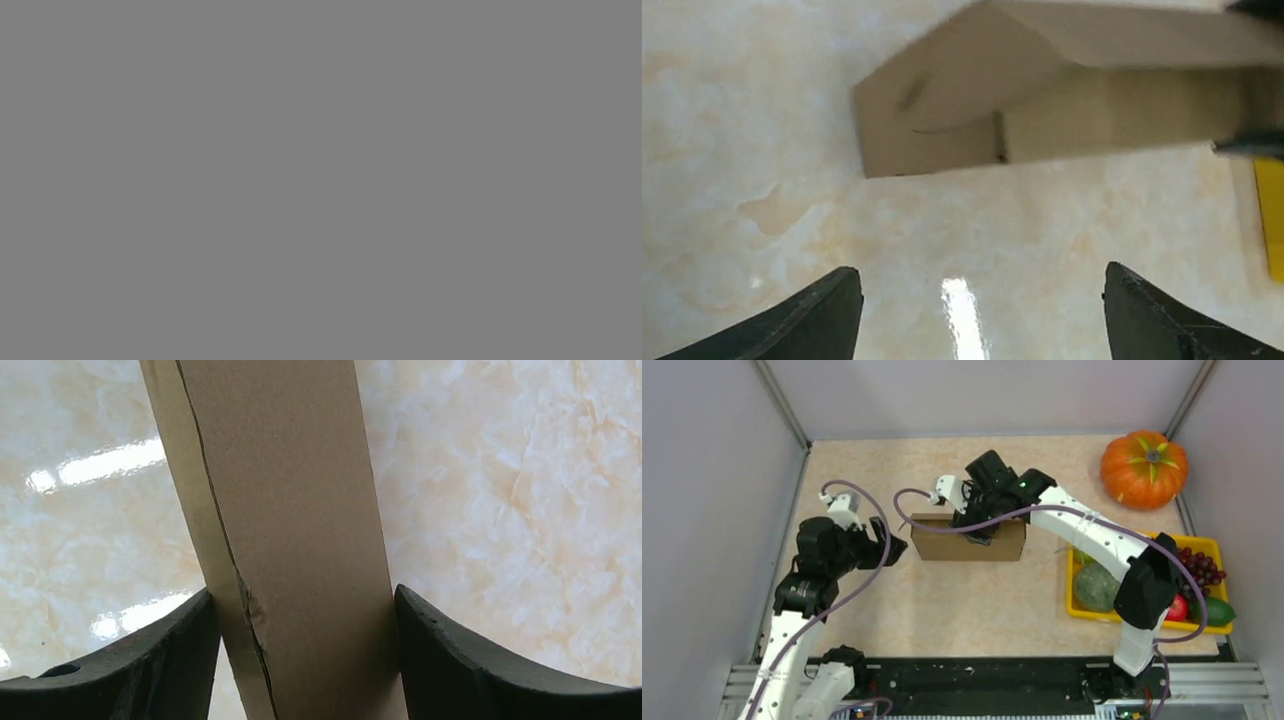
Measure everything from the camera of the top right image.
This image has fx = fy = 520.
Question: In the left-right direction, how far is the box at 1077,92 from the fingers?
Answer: Centering the tool tip on the box at 1077,92 calls for a sideways translation of 3.7 cm right.

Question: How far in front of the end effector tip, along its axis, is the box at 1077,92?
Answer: The along-axis distance from the fingertips to the box at 1077,92 works out to 8.5 cm.

